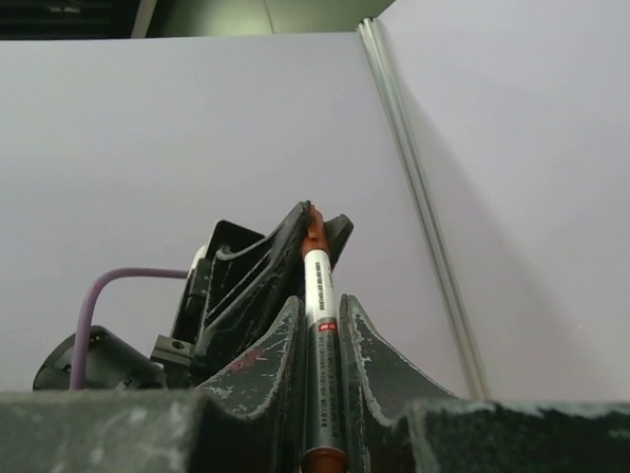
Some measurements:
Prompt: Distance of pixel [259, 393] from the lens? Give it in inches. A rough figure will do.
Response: about 3 inches

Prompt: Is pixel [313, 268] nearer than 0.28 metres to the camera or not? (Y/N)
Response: Y

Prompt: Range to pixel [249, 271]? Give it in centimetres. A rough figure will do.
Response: about 23 centimetres

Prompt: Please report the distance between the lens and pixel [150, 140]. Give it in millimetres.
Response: about 770 millimetres

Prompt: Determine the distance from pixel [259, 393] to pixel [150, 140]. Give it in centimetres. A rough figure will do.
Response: about 77 centimetres

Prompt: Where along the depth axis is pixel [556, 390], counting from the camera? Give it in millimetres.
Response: about 825 millimetres

